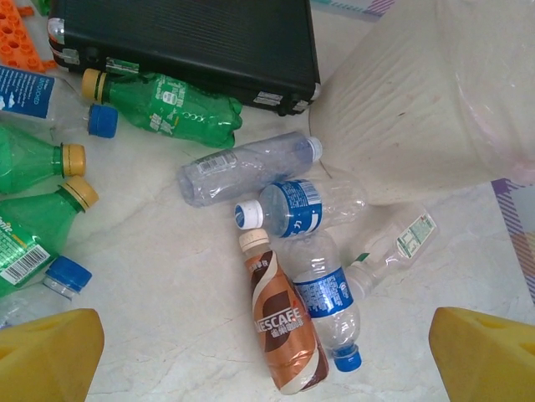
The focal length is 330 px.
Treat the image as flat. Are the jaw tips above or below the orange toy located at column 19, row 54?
The jaw tips appear below the orange toy located at column 19, row 54 in the image.
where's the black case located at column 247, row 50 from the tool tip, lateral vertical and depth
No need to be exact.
Move the gripper 17 millimetres left, 64 millimetres up and 349 millimetres forward.
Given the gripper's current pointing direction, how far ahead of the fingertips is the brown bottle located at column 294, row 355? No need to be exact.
The brown bottle located at column 294, row 355 is 149 millimetres ahead.
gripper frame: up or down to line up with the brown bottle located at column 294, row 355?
To aim directly at the brown bottle located at column 294, row 355, the end effector must shift, in its own frame, down.
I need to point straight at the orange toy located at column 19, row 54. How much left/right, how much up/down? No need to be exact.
237 millimetres left and 63 millimetres up, roughly.
